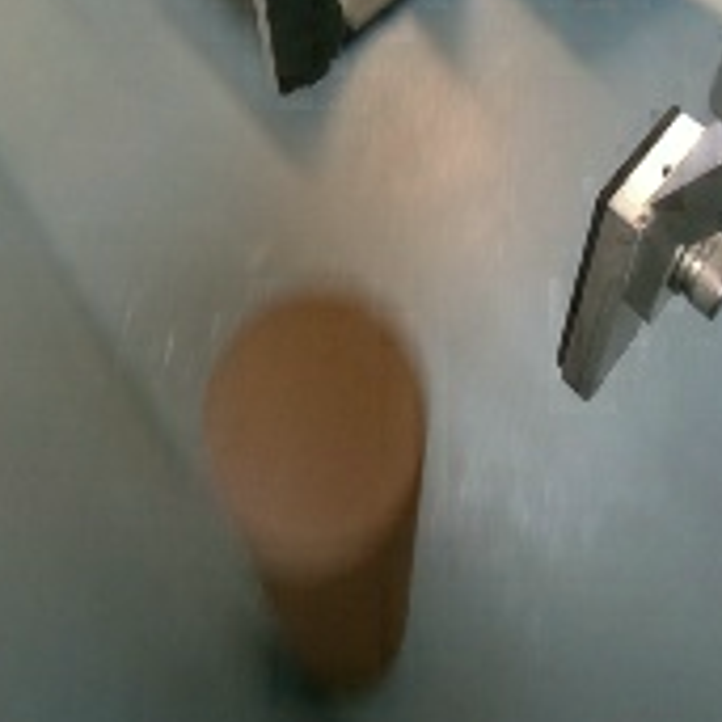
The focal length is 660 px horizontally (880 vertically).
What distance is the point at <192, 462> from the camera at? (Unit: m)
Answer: About 0.223 m.
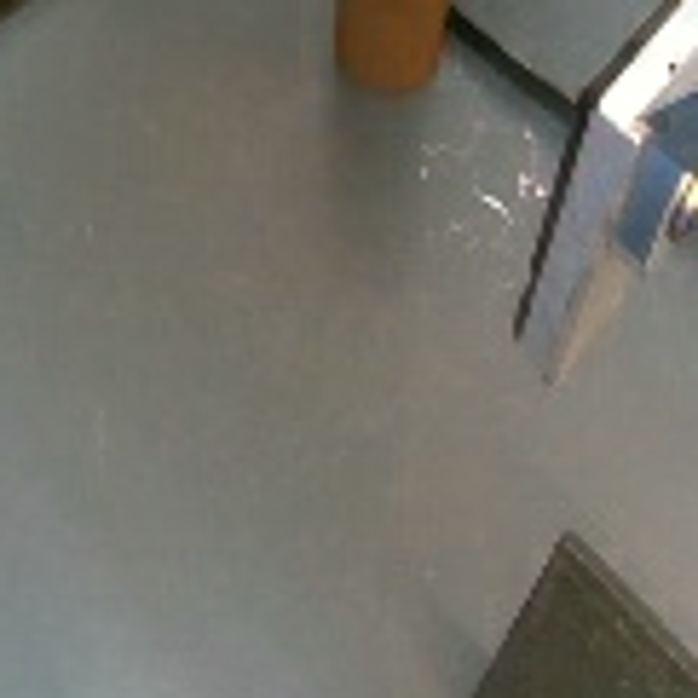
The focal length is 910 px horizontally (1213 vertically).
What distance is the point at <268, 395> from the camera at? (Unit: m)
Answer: About 0.270 m.
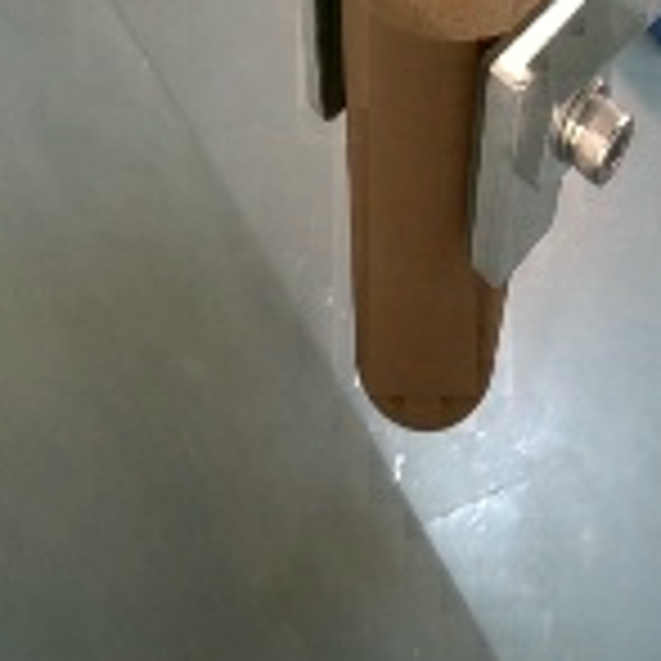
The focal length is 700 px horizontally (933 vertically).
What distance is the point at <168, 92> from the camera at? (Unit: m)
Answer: About 0.388 m.
